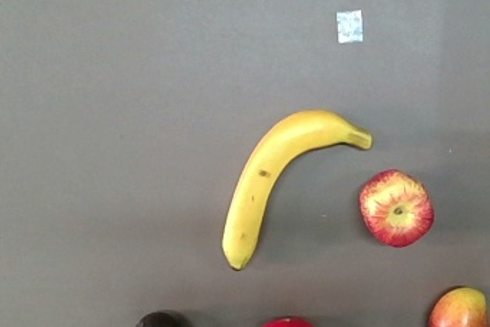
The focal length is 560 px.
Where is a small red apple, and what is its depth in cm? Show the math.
Location: (396, 204)
Edge pixels: (378, 173), (412, 241)
Size in the image = √((412 − 378)² + (241 − 173)²) = 76 px
Actual size ≈ 7.2 cm
Depth = focal length × actual size ÷ size in the image = 560 × 7.2 ÷ 76 = 53.1 cm
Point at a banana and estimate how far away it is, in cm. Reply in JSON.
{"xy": [310, 129], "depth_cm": 53.0}
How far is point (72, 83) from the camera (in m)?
0.550
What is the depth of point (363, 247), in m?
0.587
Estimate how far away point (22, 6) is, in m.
0.535
